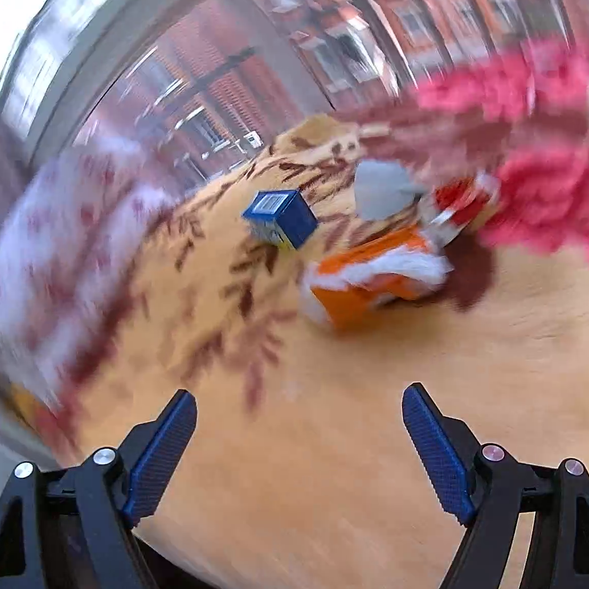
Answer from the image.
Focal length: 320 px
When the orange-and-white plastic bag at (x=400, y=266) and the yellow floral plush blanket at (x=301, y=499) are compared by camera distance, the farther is the orange-and-white plastic bag.
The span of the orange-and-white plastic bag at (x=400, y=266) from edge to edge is 5.2 centimeters.
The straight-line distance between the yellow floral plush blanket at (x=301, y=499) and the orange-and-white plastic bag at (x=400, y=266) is 17.0 centimeters.
